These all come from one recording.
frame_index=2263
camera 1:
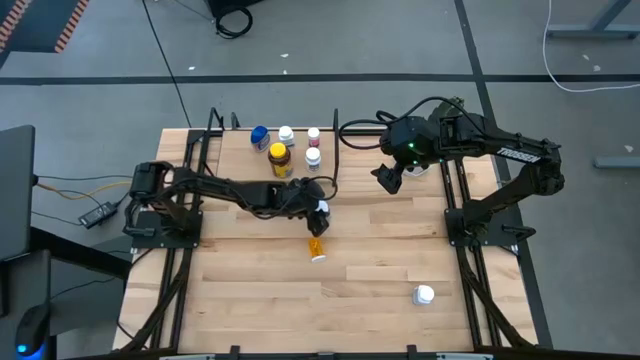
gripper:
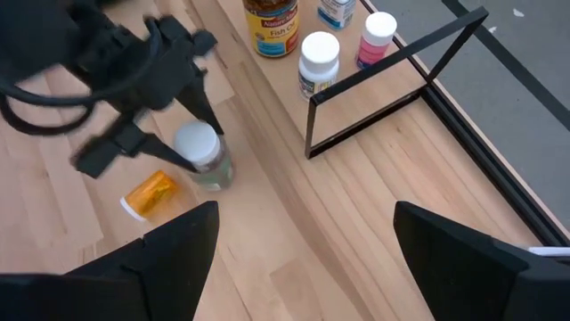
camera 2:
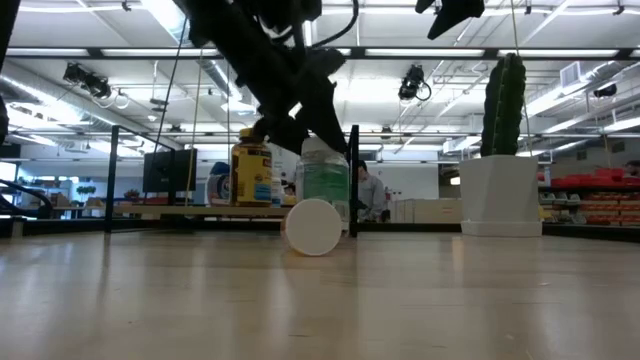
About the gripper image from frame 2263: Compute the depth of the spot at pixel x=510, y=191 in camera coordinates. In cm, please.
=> 39.6 centimetres
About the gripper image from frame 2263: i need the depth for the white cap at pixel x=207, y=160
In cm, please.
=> 32.3 centimetres
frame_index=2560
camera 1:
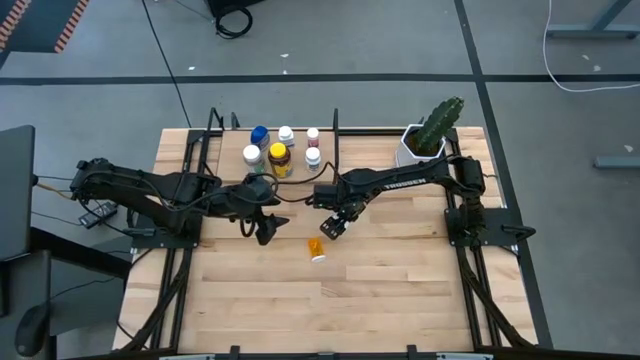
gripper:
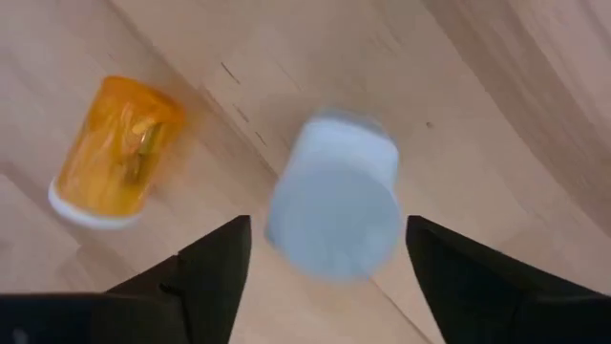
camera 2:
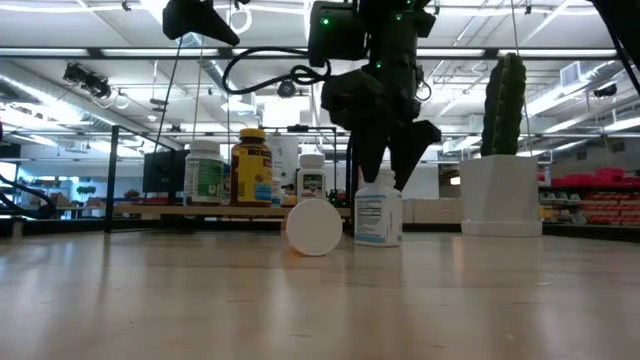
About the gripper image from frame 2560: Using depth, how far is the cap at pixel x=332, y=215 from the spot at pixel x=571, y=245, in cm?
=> 16.2 centimetres
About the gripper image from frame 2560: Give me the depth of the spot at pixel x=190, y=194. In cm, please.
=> 19.0 centimetres
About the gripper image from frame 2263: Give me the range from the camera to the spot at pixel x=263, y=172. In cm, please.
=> 43.8 centimetres
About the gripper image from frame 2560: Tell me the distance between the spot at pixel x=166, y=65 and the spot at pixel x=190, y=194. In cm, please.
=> 7.5 centimetres
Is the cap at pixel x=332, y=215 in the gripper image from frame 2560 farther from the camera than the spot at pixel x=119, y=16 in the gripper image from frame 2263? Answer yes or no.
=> no
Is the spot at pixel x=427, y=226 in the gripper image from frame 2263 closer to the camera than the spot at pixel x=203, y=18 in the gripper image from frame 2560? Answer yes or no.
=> yes
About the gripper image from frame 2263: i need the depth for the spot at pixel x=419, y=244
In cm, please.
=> 9.0 centimetres
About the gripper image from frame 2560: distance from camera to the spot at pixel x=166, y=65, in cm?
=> 16.7 centimetres
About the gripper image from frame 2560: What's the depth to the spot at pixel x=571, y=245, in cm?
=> 17.0 centimetres
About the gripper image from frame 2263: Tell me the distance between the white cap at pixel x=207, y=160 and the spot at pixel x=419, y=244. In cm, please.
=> 26.7 centimetres
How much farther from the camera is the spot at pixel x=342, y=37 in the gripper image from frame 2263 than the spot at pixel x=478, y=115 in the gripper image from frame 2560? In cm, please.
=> 28.9 centimetres
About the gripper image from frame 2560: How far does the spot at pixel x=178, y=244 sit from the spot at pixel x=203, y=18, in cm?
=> 13.7 centimetres
